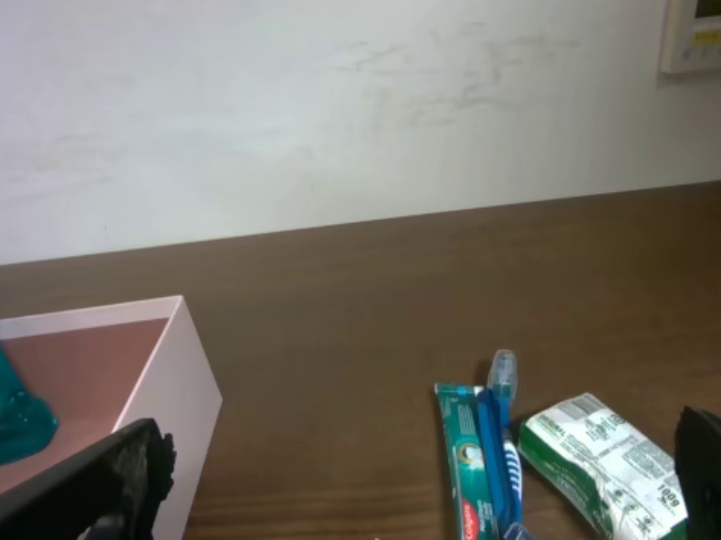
Input: In the camera image, which way should you move to go from the green-and-white packet @ 590,453 toward the teal toothpaste tube @ 458,395, right or left?
Output: Left
Input: After the wrist spins the camera half a turn around its viewing axis, where would the green-and-white packet @ 590,453 be relative to the teal toothpaste tube @ 458,395: right or left?
Output: Left
